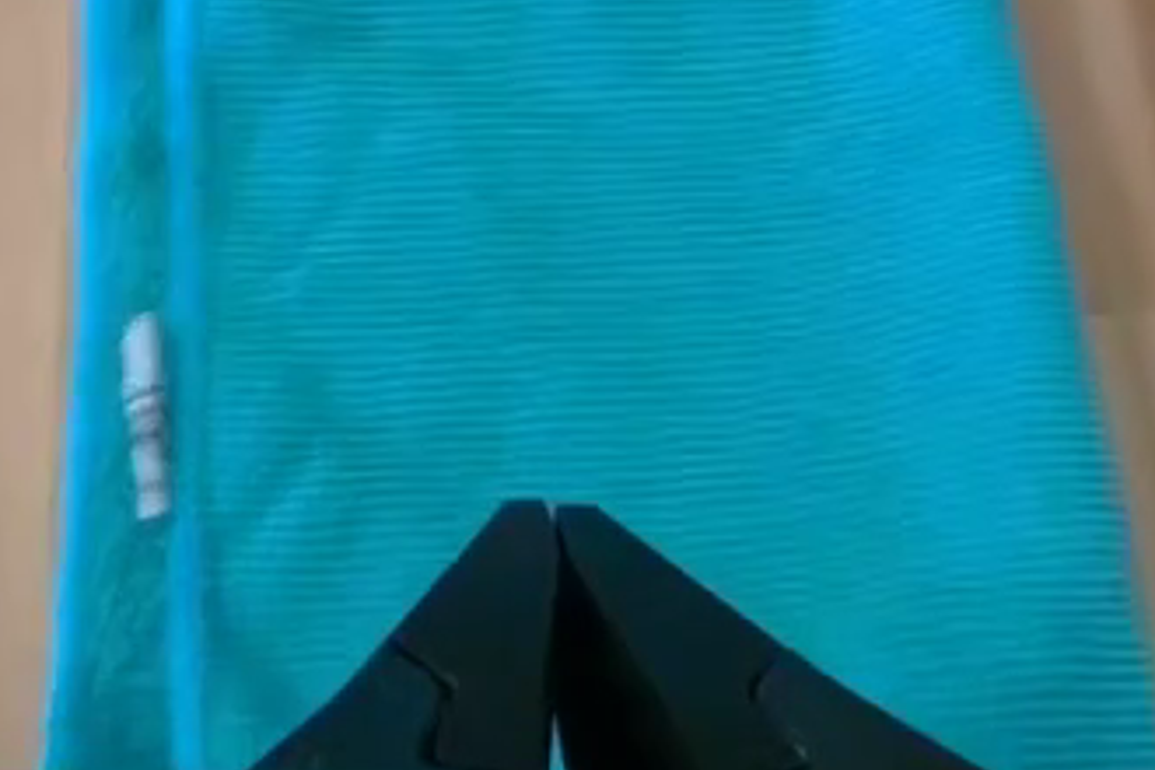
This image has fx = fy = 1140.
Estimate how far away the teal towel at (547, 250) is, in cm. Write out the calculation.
Physical size ≈ 14.9 cm
Edge pixels: (85, 247), (1058, 254)
Size in the image = sqrt((1058 - 85)^2 + (254 - 247)^2) = 973 px
Distance from the camera = focal length * physical size / size in the image = 1140 * 14.9 / 973 = 17.5 cm
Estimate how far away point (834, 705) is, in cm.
6.7
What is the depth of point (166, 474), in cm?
16.0
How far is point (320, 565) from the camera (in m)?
0.158
